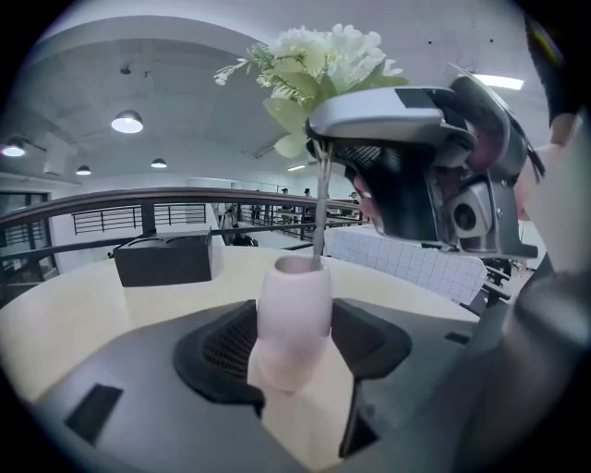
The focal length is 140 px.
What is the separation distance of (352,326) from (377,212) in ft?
0.26

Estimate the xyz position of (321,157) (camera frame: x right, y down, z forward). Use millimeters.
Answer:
(17, -50, 83)

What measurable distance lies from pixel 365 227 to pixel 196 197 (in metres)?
1.31

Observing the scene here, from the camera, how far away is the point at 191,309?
17.4cm

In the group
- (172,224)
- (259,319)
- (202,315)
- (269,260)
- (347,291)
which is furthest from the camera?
(172,224)

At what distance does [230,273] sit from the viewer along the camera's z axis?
0.30 metres

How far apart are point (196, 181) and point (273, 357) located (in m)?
5.52

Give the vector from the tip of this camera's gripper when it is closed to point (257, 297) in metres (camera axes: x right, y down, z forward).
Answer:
(-0.076, 0.057, 0.122)

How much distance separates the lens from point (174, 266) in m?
0.22

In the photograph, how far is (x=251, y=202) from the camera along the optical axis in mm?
807

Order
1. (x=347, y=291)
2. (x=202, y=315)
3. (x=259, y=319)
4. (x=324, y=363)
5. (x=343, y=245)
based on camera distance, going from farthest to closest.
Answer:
(x=343, y=245) > (x=347, y=291) > (x=324, y=363) > (x=259, y=319) > (x=202, y=315)

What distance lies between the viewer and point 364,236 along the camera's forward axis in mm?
888

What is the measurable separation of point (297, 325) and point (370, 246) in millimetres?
932

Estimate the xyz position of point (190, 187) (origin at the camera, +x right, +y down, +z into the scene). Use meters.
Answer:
(-0.510, -0.230, 0.568)

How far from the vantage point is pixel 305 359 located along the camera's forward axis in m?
0.08

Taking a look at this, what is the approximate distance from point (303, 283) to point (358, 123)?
0.09m

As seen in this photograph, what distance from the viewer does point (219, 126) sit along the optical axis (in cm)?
293.8

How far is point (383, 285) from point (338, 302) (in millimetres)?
272

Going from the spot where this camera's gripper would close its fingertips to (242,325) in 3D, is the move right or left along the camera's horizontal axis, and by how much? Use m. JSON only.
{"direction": "left", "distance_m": 0.039}

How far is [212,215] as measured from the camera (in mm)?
4248

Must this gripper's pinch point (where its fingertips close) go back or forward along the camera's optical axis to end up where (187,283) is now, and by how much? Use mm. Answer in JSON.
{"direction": "forward", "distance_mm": 128}

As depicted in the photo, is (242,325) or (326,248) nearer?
(242,325)

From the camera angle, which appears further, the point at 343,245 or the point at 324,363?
the point at 343,245

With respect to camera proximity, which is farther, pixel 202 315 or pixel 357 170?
pixel 357 170

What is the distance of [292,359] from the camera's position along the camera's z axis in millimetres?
78

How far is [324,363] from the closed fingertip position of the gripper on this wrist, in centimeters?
8.9

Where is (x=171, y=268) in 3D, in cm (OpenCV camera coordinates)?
(-24.6, 6.6, 21.9)
